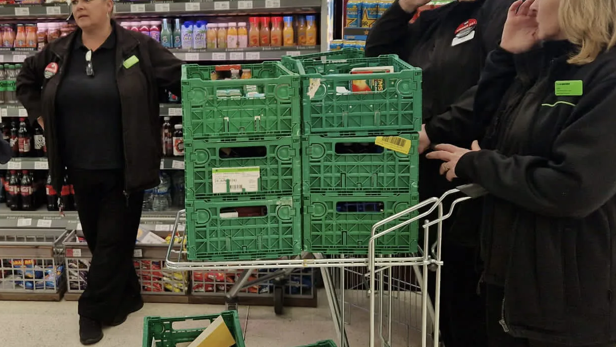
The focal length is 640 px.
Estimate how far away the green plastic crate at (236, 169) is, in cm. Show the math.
Opposite edges: (184, 170), (301, 165)
Physical size ~ 33.7 cm
Size in pixels = sqrt((301 - 184)**2 + (170 - 165)**2) = 117 px
Depth = focal length * physical size / size in pixels = 640 * 33.7 / 117 = 184.3 cm
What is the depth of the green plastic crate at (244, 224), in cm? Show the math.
Opposite edges: (186, 231), (301, 226)
Physical size ~ 33.6 cm
Size in pixels = sqrt((301 - 186)**2 + (231 - 226)**2) = 115 px
Depth = focal length * physical size / size in pixels = 640 * 33.6 / 115 = 187.0 cm
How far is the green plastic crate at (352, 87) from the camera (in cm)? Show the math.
Opposite edges: (301, 94), (421, 89)
Physical size ~ 34.7 cm
Size in pixels = sqrt((421 - 301)**2 + (94 - 89)**2) = 120 px
Depth = focal length * physical size / size in pixels = 640 * 34.7 / 120 = 185.1 cm
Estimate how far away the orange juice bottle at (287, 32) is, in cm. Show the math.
Opposite edges: (288, 15), (288, 46)
Physical size ~ 19.8 cm
Size in pixels = 46 - 15 = 31 px
Depth = focal length * physical size / size in pixels = 640 * 19.8 / 31 = 408.8 cm
